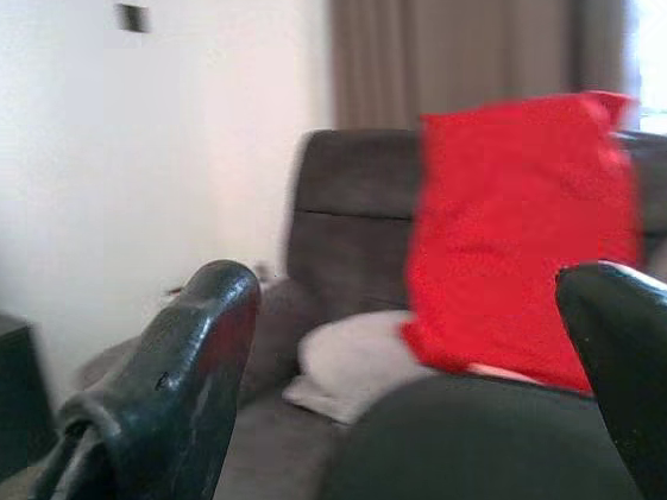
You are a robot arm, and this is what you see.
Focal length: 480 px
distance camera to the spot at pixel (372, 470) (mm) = 402
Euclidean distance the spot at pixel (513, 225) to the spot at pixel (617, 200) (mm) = 183
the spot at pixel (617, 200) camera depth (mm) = 832
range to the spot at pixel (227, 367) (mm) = 78
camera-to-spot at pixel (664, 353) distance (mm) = 69
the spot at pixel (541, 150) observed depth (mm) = 870
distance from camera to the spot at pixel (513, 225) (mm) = 852
